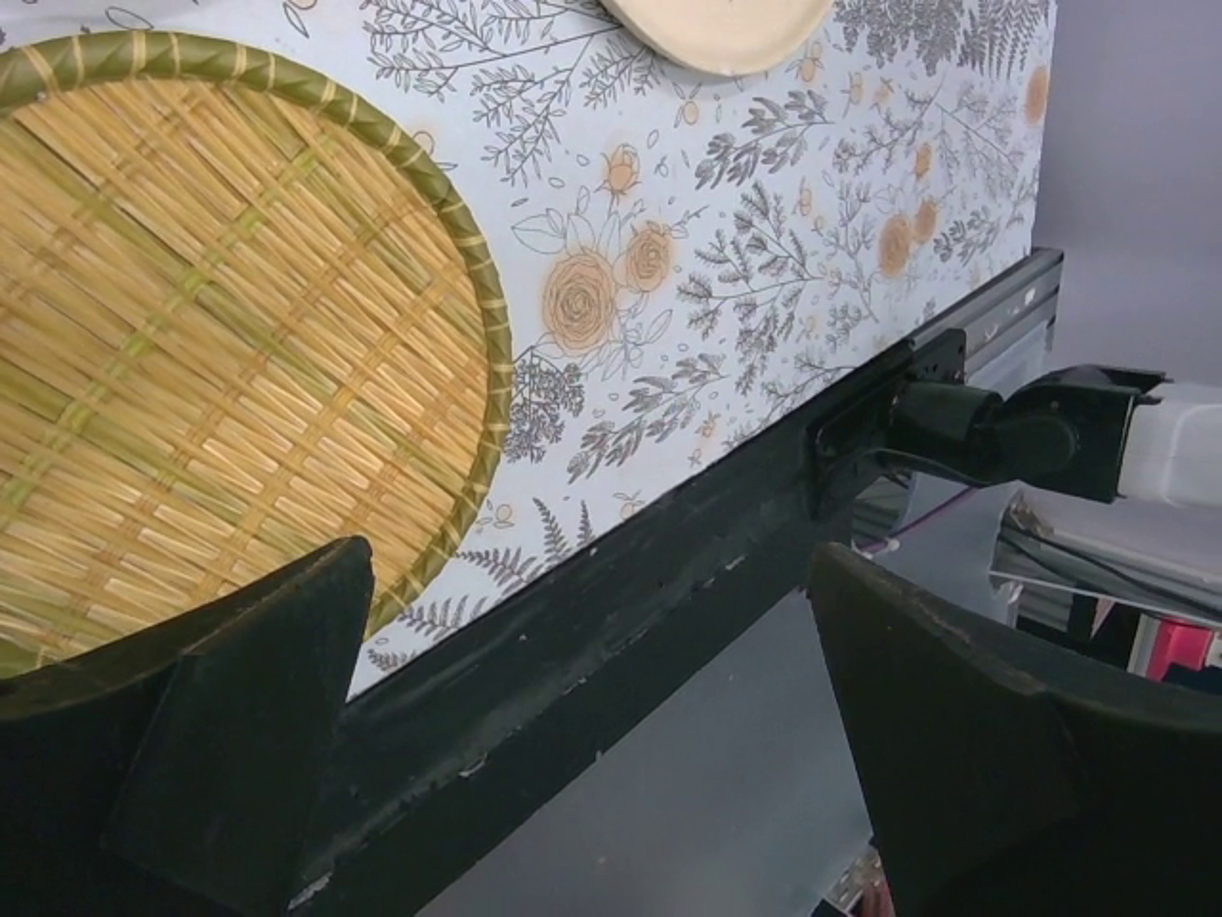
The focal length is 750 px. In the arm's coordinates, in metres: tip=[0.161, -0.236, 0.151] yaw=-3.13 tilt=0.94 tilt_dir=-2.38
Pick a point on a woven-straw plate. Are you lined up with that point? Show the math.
Woven-straw plate: pixel (256, 367)
Going straight down, the gripper lands at: (314, 440)
Offset right in the picture ≈ -0.014 m
Offset up in the picture ≈ 0.024 m
Picture right, in the arm's axes = (cos(yaw), sin(yaw)) = (cos(-3.13), sin(-3.13)) = (-1.000, -0.012)
Picture up, in the arm's axes = (-sin(yaw), cos(yaw)) = (0.012, -1.000)
Move = offset right · picture right + offset up · picture up = -0.014 · (-1.000, -0.012) + 0.024 · (0.012, -1.000) = (0.014, -0.024) m
New position = tip + move = (0.161, -0.236) + (0.014, -0.024) = (0.175, -0.260) m
Length of the move = √(0.014² + (-0.024)²) = 0.028 m
Lined up (within 0.02 m)? 0.028 ≥ 0.02, so no
